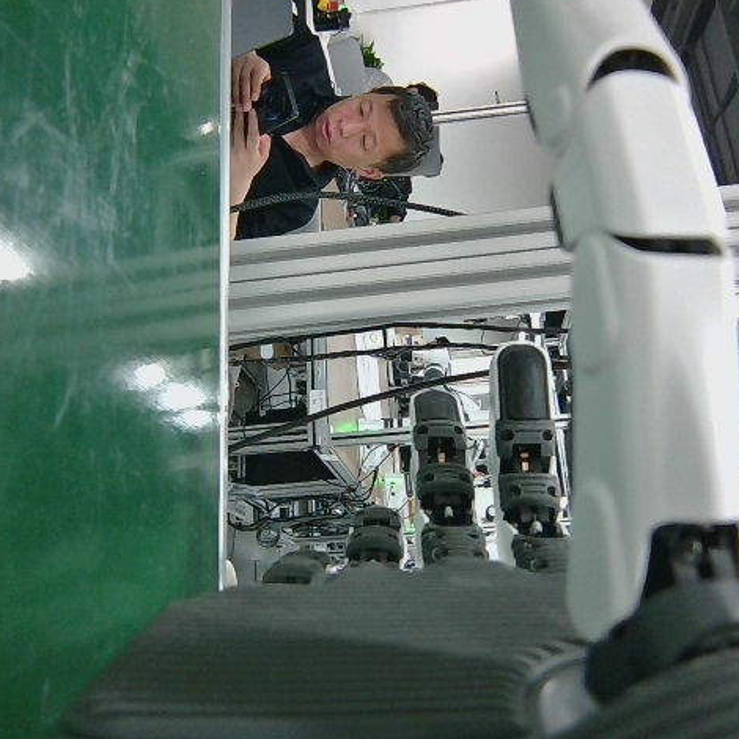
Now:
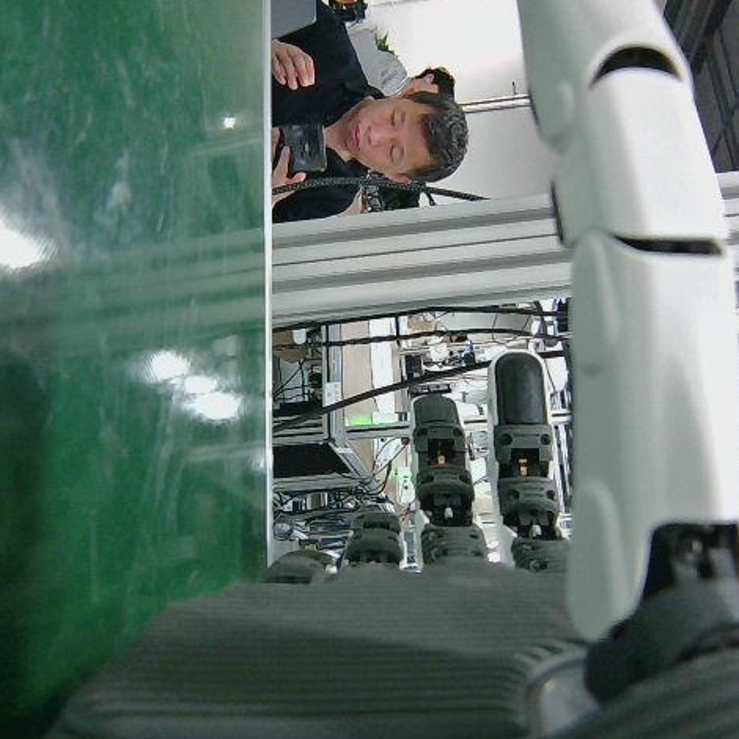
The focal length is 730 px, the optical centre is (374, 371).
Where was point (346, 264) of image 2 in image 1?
[315, 277]
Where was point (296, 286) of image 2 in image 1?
[265, 299]
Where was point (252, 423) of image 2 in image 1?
[209, 439]
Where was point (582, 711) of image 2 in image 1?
on the gripper
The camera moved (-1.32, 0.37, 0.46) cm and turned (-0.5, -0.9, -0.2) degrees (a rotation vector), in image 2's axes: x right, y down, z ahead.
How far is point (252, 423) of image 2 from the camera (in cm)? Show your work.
Same point in image 1: (209, 439)
Lens distortion: small
With the camera's turn undone = (209, 439) rotated by (0.5, 0.9, 0.2) degrees = (221, 432)
Shift in x = 221 - 252 = -31 px
Pixels from centre = 221 - 374 = -153 px
Depth = (focal length * move right - pixels from centre * move ahead) / shift = (730 * (-1.32) - (-153) * 0.46) / (-31) = (-963.6 - (-70.38)) / (-31) = -893.22 / (-31) = 28.8 cm
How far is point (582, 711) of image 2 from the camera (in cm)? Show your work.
Same point in image 1: it moves with the camera, so can't triangulate
Depth ~ 7.6 cm
